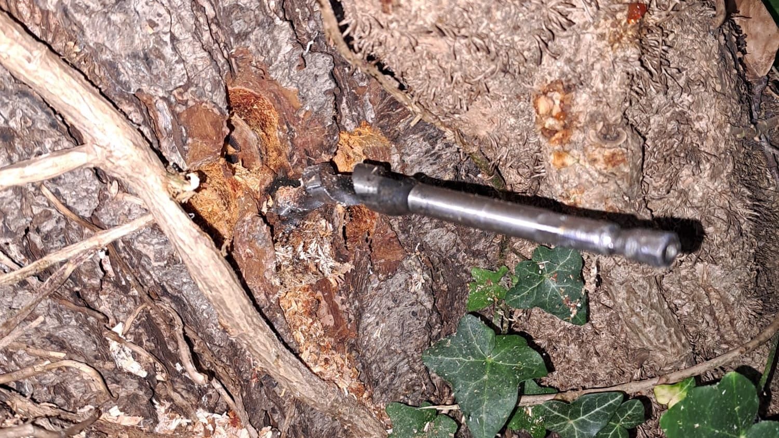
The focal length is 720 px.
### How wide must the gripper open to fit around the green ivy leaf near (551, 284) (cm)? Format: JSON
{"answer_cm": 4.0}

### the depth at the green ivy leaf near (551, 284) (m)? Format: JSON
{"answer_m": 0.368}

